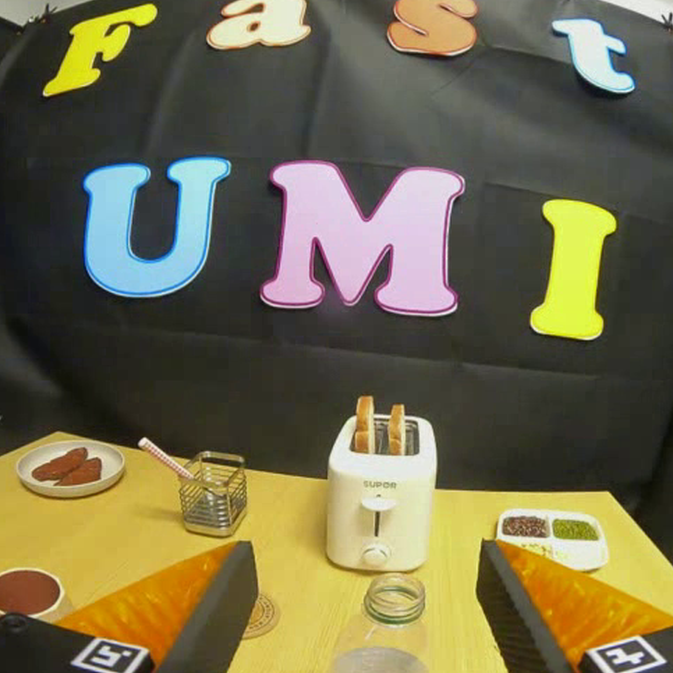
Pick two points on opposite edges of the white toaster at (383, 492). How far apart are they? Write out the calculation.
Actual size ~ 11.2 cm
Edges: (327, 491), (432, 494)
Size in pixels = sqrt((432 - 327)**2 + (494 - 491)**2) = 105 px
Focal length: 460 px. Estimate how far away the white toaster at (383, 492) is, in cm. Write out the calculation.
Depth = focal length * actual size / size in pixels = 460 * 11.2 / 105 = 49.1 cm
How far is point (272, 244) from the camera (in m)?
0.760
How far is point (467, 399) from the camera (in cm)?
79.9
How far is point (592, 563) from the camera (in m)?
0.470
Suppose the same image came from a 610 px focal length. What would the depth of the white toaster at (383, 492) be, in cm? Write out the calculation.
Depth = focal length * actual size / size in pixels = 610 * 11.2 / 105 = 65.1 cm
